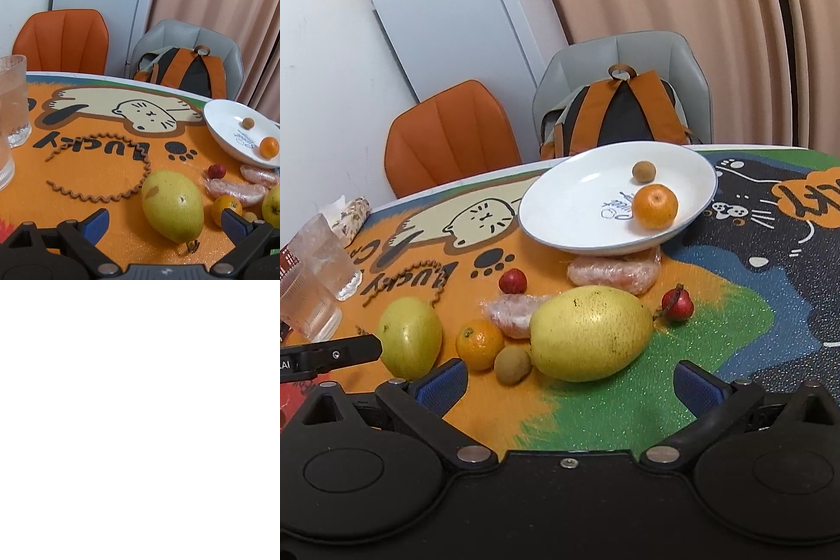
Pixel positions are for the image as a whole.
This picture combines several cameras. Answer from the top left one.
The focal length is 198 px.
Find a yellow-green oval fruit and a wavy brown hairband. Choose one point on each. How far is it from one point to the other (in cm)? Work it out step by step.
Yellow-green oval fruit: pixel (173, 204), depth ≈ 17.9 cm
Wavy brown hairband: pixel (105, 199), depth ≈ 22.1 cm
Offset across the image ≈ 7.8 cm
Depth offset = 22.1 - 17.9 = 4.2 cm
Straight-line distance = sqrt(offset across the image^2 + depth offset^2) = sqrt(7.8^2 + 4.2^2) = 8.9 cm
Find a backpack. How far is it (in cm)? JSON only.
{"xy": [183, 66], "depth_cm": 67.8}
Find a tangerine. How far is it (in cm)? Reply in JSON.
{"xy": [222, 203], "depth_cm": 22.3}
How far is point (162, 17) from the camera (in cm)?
114.8
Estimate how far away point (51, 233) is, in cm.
8.2
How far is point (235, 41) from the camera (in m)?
1.23
